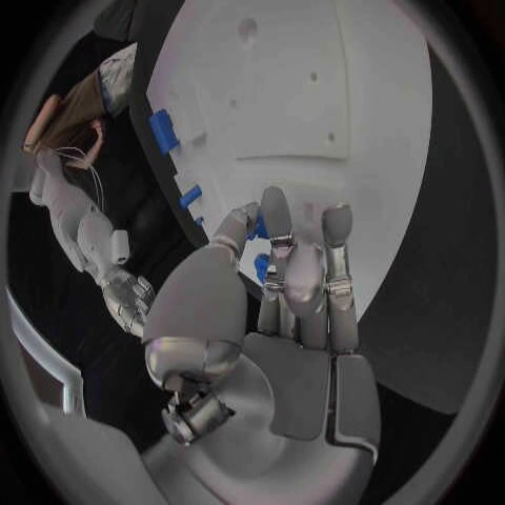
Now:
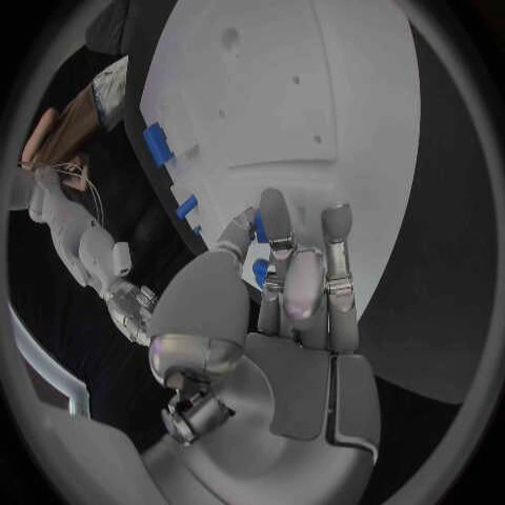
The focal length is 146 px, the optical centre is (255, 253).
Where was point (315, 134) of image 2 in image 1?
[329, 131]
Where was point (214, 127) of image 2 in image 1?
[223, 117]
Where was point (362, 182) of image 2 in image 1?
[370, 184]
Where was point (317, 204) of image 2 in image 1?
[325, 202]
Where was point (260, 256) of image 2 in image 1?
[262, 250]
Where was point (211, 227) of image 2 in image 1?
[214, 219]
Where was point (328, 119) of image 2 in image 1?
[342, 118]
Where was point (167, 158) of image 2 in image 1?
[173, 146]
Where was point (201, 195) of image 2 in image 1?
[206, 185]
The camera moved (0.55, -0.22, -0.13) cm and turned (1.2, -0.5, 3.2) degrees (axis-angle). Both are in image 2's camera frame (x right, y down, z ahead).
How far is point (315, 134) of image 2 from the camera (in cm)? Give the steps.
Match in image 1: (329, 131)
Lens distortion: too large to triangulate
Estimated depth ≈ 7.6 cm
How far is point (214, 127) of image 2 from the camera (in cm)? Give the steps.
Match in image 1: (223, 117)
Lens distortion: too large to triangulate
Estimated depth ≈ 11.8 cm
